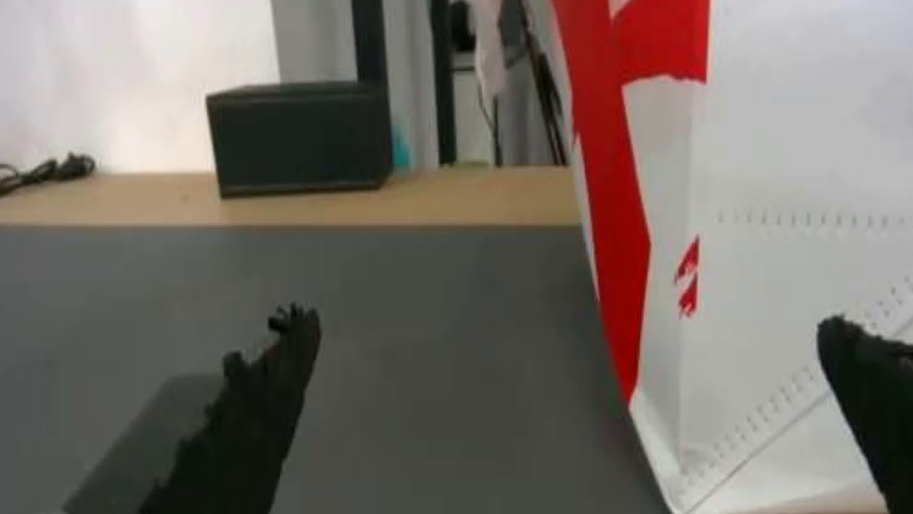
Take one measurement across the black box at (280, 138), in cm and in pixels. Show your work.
True size ≈ 22.0 cm
Edge pixels: (213, 142), (390, 132)
Apparent size = √((390 - 213)² + (142 - 132)²) = 177 px
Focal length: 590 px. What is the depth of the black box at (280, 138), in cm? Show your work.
Depth = focal length · true size / apparent size = 590 · 22.0 / 177 = 73.3 cm
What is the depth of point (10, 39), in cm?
90.6
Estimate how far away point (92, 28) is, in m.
0.890
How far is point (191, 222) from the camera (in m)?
0.687
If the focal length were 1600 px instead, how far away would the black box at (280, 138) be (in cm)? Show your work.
Depth = focal length · true size / apparent size = 1600 · 22.0 / 177 = 198.9 cm
